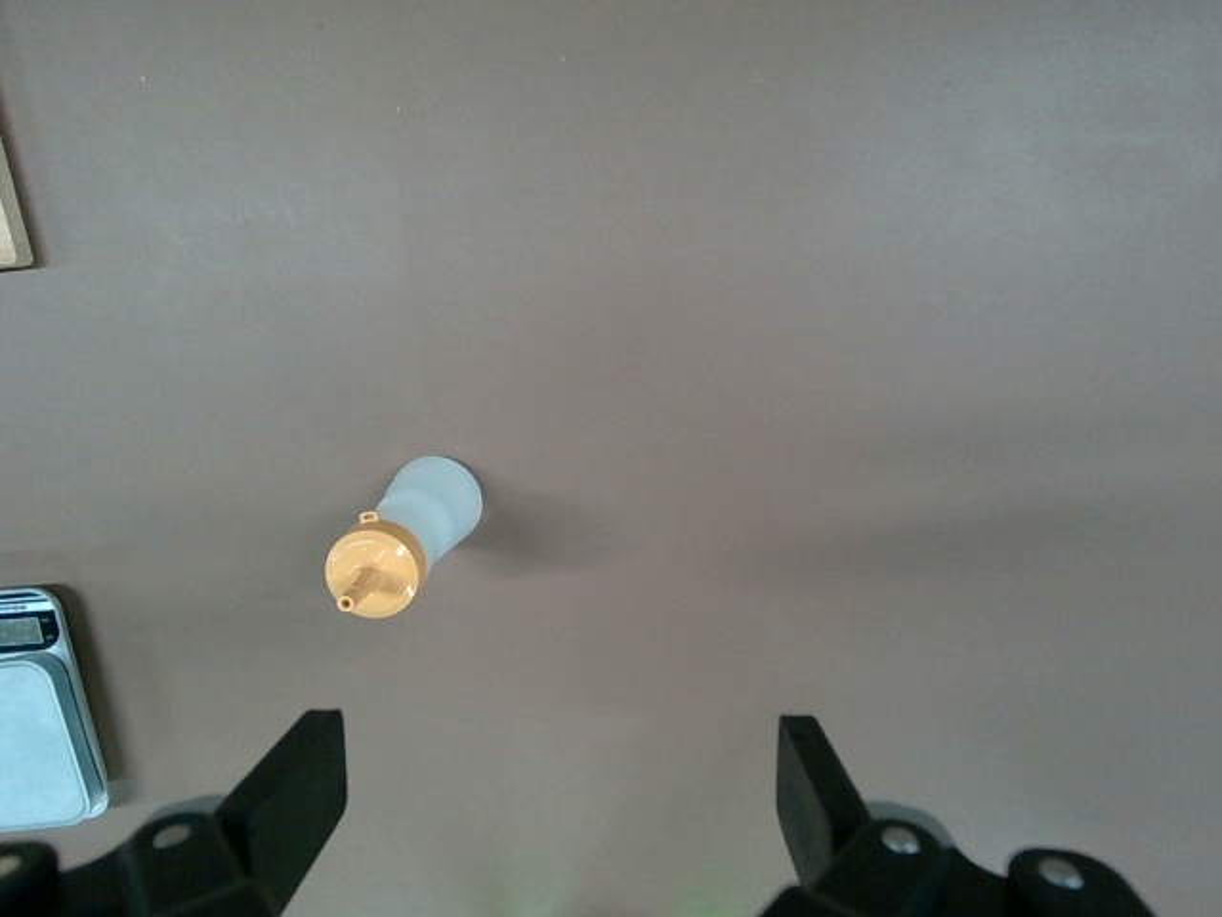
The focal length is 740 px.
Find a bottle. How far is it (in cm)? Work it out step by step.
Pixel: (430, 507)
Endpoints: (372, 512), (432, 564)
Size in the image = √((432 - 372)² + (564 - 512)²) = 79 px
Actual size ≈ 4.7 cm
Distance = focal length × actual size / size in the image = 740 × 4.7 / 79 = 44.0 cm
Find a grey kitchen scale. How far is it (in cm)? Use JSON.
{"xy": [52, 772], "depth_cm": 58.6}
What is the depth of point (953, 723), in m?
0.60
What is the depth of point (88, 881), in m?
0.10
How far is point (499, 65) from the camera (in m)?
0.50
